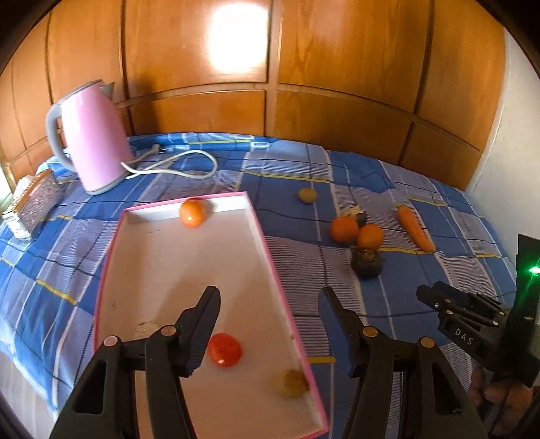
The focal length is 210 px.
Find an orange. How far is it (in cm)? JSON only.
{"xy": [344, 227], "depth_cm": 26.6}
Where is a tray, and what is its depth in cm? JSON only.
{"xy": [160, 264], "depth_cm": 22.9}
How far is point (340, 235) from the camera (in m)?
0.27
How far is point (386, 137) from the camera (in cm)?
45.2
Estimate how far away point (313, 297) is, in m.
0.22
